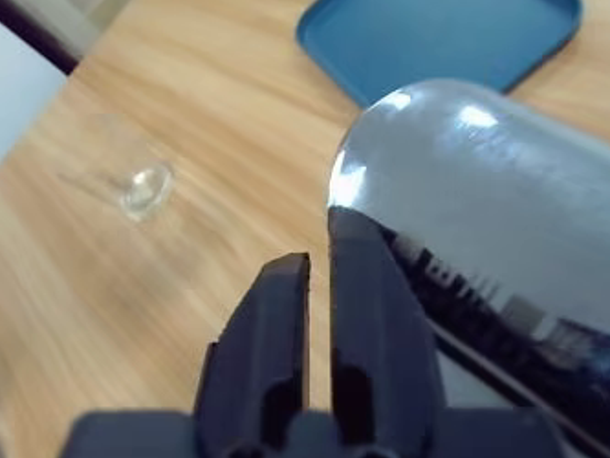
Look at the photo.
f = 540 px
Input: camera to point (211, 224) distance pls
I need it in centimeters. Reply in plain English.
Output: Somewhere near 50.7 centimeters.
Input: Seen from the camera, which is farther off, point (48, 314) or point (11, 218)? Reply in plain English.
Output: That would be point (11, 218).
Input: Please give distance of point (211, 224) from point (345, 101). I need it in centimeters. Reply in plain English.
Output: The distance is about 16.3 centimeters.
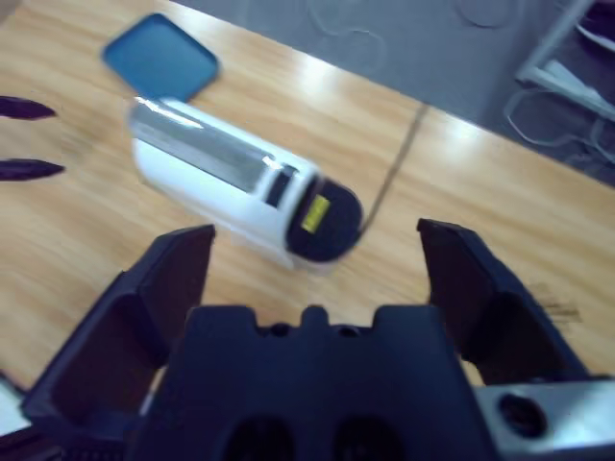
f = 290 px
Input: camera to point (572, 36) distance pls
I need it in centimeters. Reply in plain English.
Output: Somewhere near 157.4 centimeters.
Input: Please give distance of point (324, 223) from point (97, 258). I need it in centimeters. Reply in plain English.
Output: The distance is about 42.2 centimeters.
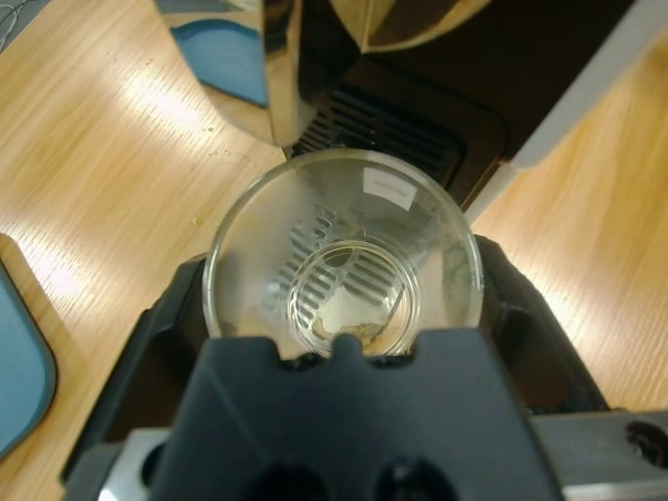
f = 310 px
Input: camera to point (419, 472) distance pls
I need it in centimeters. Reply in plain English.
Output: Somewhere near 4.2 centimeters.
Input: Please give distance of point (419, 472) from point (32, 277). I need it in centimeters. Reply in plain English.
Output: The distance is about 27.4 centimeters.
